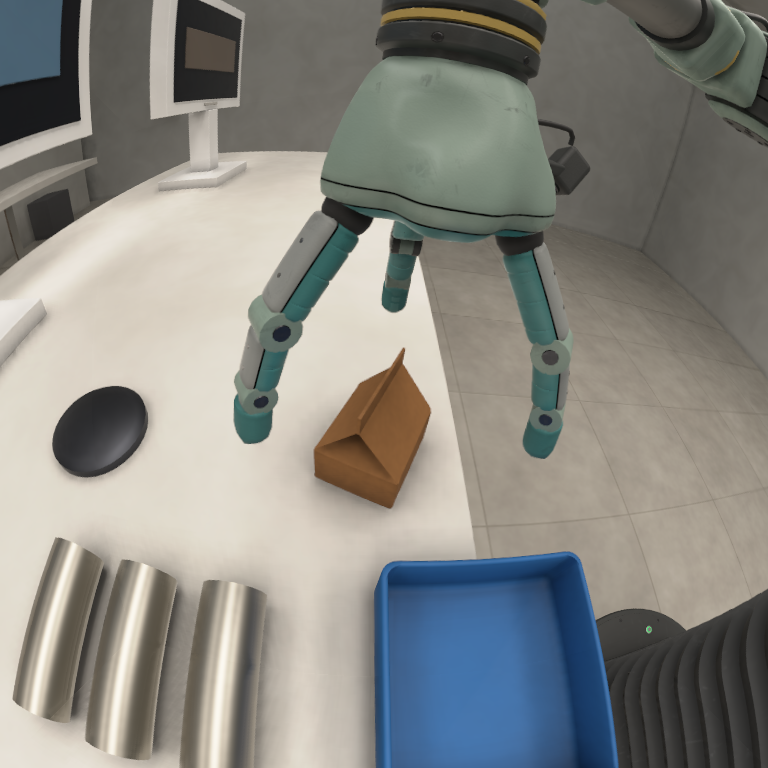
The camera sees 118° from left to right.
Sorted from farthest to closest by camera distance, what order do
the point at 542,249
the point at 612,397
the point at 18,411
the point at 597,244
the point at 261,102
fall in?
the point at 597,244 → the point at 261,102 → the point at 612,397 → the point at 18,411 → the point at 542,249

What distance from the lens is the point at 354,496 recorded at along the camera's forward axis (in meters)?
0.270

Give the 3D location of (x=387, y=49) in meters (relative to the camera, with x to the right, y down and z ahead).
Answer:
(0.001, -0.114, 0.091)

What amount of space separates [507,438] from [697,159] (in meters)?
4.560

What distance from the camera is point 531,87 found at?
9.279ft

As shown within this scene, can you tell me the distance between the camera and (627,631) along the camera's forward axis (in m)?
0.599

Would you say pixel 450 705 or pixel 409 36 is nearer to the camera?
pixel 409 36

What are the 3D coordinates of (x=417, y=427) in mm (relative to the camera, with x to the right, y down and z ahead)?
(25, 32, 275)

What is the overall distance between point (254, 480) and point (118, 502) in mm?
116

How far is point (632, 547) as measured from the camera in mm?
1020

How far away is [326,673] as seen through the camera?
173 mm

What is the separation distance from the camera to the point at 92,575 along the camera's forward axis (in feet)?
0.543

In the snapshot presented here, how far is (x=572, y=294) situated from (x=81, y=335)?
2.782 metres

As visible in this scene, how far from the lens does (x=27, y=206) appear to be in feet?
7.195

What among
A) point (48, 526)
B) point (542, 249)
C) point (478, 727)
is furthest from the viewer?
point (48, 526)

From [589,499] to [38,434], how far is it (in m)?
1.467

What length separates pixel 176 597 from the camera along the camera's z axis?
190 mm

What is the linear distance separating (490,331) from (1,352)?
191.5cm

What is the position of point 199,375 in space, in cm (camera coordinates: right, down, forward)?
(-18.5, -0.9, 34.1)

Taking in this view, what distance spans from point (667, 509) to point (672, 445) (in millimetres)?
424

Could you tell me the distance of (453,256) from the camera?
257.7 centimetres

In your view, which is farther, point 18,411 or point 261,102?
point 261,102
